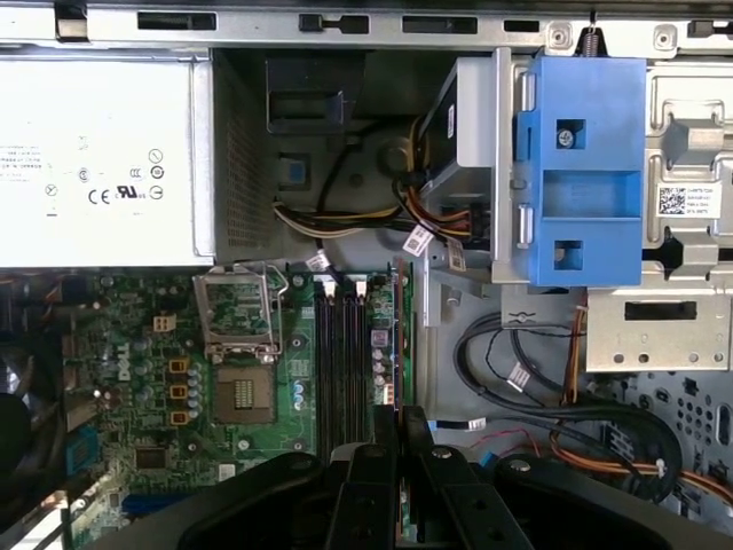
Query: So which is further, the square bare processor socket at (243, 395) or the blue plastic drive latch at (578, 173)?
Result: square bare processor socket
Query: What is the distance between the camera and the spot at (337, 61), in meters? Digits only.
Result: 0.167
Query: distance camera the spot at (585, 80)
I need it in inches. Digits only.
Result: 6.3
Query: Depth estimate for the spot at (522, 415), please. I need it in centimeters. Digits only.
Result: 32.6
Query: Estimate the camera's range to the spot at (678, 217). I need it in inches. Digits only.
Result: 6.8
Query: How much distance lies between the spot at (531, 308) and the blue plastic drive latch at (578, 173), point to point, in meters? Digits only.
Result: 0.129
